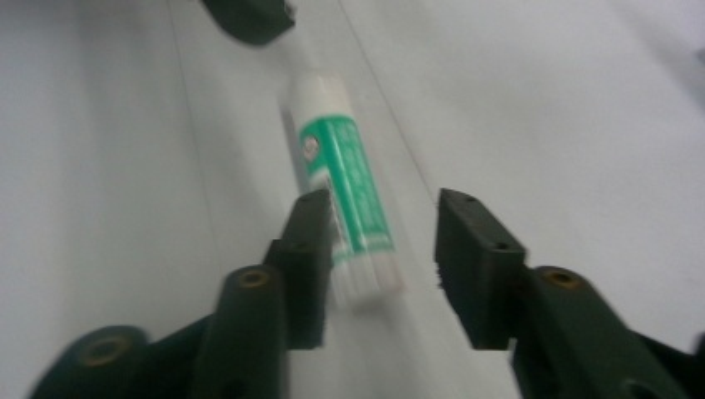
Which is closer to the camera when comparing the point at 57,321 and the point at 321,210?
the point at 321,210

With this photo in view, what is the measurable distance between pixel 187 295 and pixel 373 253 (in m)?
0.073

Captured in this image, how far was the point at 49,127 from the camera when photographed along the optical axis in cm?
16.2

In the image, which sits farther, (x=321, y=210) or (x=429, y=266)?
(x=429, y=266)

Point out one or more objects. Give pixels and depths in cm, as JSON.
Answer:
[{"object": "glue stick", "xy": [336, 178], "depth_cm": 13.2}]

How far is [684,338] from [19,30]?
1.087 ft

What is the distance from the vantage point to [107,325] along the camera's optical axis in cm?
13.1

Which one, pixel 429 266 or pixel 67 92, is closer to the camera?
pixel 429 266

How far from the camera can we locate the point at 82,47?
18.1 cm

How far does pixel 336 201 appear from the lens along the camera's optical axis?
0.426 ft

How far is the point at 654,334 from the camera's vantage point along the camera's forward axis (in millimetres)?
139

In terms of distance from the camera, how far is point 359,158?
139 millimetres

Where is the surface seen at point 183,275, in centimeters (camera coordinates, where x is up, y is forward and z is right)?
(-3.0, 14.0, -6.5)

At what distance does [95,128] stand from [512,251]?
7.06 inches

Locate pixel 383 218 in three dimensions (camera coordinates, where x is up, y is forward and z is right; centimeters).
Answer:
(-0.7, 13.2, 1.1)

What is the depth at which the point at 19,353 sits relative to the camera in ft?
0.413

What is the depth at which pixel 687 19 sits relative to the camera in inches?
8.39

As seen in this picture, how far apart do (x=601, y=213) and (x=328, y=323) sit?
0.421 feet
